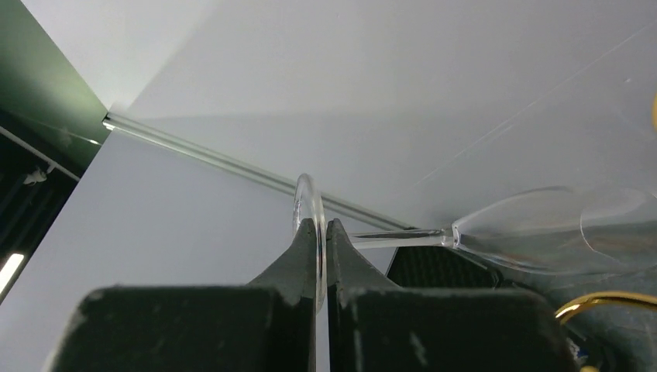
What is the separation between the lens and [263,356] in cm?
3.3

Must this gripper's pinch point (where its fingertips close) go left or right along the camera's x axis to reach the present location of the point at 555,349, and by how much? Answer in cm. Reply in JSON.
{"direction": "right", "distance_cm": 2.3}

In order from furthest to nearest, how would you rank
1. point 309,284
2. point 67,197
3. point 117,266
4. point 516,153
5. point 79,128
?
point 67,197 > point 79,128 > point 117,266 > point 516,153 > point 309,284

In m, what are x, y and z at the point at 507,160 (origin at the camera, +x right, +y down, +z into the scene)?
(0.255, -0.038, 0.470)

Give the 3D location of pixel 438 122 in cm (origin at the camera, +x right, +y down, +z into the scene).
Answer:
(14.9, -8.6, 44.6)

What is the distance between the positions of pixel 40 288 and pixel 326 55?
75.0cm

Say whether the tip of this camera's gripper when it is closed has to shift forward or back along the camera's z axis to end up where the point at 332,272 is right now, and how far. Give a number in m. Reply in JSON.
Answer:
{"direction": "back", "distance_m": 0.061}

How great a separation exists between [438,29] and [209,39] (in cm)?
29.4

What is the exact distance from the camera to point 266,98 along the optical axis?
525 mm

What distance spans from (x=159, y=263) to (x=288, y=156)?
376mm

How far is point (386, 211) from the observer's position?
0.813 meters

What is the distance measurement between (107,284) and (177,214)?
0.201m

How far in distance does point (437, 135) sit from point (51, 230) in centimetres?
80.9

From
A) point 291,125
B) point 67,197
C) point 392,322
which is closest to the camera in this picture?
point 392,322

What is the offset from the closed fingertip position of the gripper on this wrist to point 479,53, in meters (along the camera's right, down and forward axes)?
(0.152, -0.148, 0.179)

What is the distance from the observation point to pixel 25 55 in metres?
1.130

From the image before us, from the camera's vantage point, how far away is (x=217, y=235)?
78.6 cm

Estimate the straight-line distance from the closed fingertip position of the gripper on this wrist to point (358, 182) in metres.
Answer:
0.567

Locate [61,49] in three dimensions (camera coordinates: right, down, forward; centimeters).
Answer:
(-47.2, -24.6, 59.1)

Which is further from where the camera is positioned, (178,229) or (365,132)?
(178,229)

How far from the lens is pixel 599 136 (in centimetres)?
37.3

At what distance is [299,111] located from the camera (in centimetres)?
53.3

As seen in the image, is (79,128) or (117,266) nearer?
(117,266)

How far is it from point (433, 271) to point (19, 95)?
1758 millimetres

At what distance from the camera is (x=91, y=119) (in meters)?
1.359

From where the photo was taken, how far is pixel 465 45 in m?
0.325
